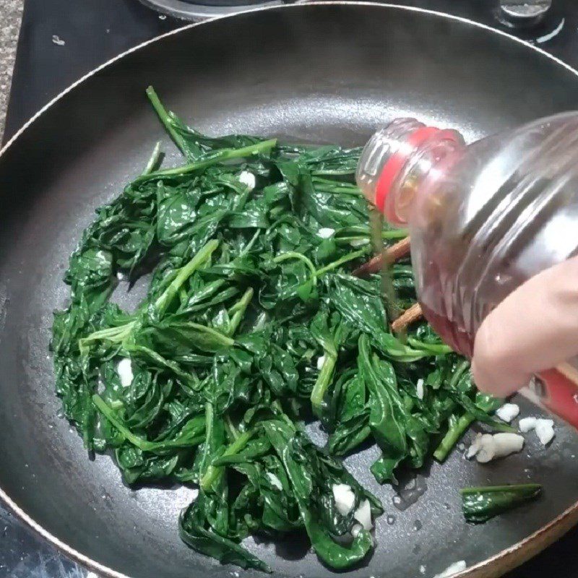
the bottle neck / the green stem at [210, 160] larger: green stem
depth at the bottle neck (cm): 30.9
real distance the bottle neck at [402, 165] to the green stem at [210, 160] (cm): 11.9
